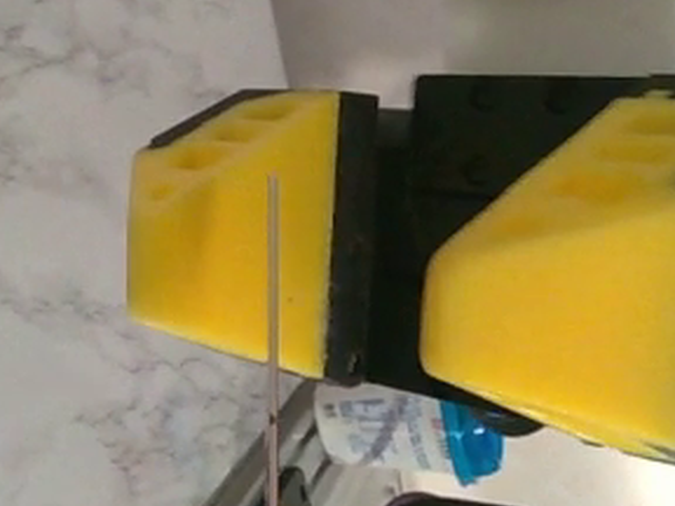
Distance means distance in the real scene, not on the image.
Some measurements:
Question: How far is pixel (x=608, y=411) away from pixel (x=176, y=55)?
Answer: 41.5 centimetres

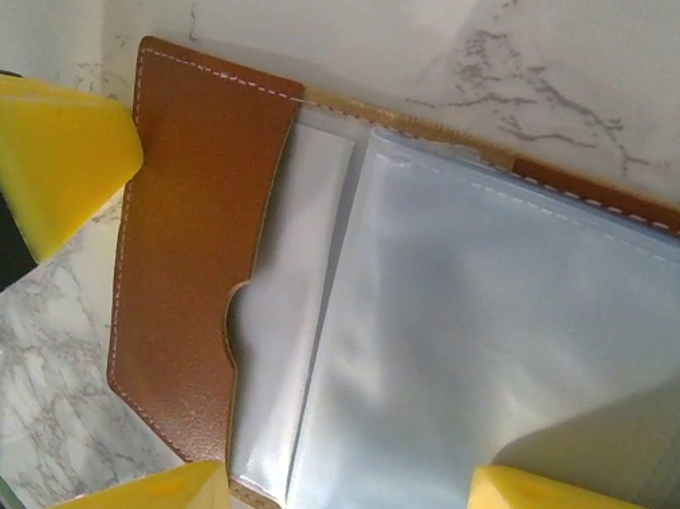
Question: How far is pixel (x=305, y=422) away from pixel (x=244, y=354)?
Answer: 2.3 centimetres

